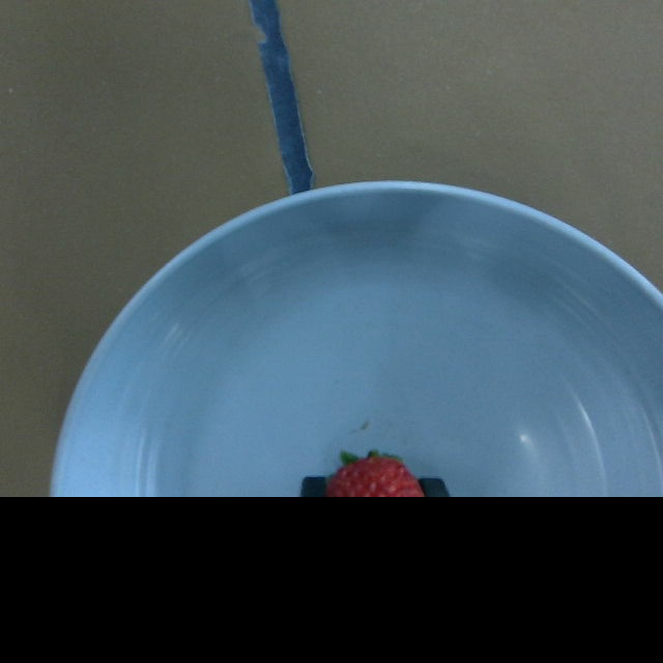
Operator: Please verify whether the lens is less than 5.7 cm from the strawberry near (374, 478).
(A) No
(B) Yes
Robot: A
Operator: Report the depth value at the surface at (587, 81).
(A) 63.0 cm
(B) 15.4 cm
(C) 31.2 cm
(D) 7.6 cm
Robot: B
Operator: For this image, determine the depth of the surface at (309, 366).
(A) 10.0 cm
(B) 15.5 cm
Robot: B
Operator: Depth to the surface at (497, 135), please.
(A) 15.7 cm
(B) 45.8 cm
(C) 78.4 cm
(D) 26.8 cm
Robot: A
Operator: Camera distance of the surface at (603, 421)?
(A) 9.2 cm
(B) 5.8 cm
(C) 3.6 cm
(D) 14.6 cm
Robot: D
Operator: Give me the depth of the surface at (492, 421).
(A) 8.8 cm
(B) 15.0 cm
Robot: B
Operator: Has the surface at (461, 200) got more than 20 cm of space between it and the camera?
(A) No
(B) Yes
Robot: A
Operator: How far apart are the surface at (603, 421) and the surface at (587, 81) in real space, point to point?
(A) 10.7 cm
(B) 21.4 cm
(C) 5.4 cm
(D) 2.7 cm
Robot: A
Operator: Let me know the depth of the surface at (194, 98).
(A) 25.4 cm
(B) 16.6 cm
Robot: B
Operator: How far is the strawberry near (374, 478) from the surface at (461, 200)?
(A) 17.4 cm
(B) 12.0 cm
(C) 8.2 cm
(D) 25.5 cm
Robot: C
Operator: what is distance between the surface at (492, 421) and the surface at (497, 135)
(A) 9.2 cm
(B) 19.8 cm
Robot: A
